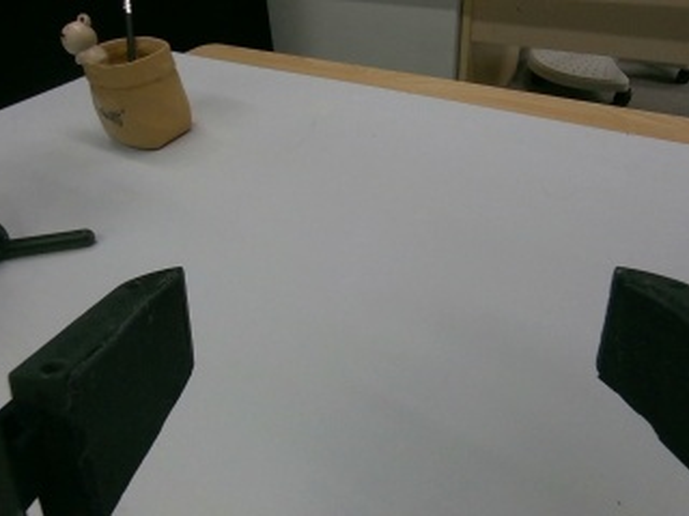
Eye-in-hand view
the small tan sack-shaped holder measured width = 3.0 inches
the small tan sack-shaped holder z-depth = 15.2 inches
